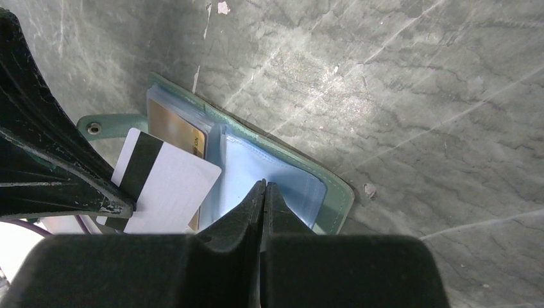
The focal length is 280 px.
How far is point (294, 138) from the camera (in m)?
0.139
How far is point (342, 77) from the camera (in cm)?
11.3
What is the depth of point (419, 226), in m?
0.115
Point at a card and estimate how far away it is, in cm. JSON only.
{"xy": [165, 176], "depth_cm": 16.5}
